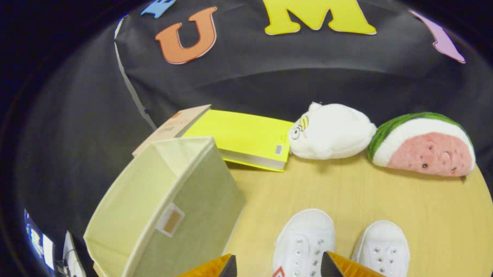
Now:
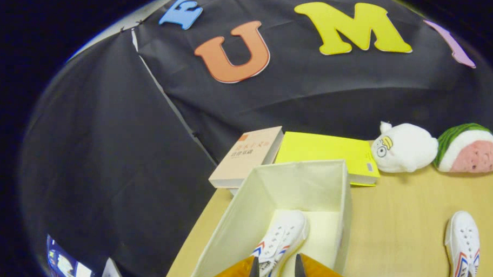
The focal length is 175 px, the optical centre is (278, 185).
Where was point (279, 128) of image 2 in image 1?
[207, 106]
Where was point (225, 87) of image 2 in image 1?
[173, 67]
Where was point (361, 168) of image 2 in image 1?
[268, 150]
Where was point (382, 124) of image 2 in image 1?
[312, 104]
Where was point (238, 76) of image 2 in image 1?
[185, 57]
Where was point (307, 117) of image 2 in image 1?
[243, 97]
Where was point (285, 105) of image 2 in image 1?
[224, 84]
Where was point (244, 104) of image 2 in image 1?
[187, 83]
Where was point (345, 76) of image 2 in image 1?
[287, 56]
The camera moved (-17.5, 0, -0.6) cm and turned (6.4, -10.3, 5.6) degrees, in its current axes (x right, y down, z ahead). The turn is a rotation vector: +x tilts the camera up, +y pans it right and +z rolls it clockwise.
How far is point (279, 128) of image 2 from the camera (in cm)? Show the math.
In image 1: (207, 106)
Lens distortion: too large to triangulate
Depth by eye ≈ 56.2 cm
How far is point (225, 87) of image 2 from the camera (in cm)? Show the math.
In image 1: (173, 67)
Lens distortion: too large to triangulate
Depth by eye ≈ 58.7 cm
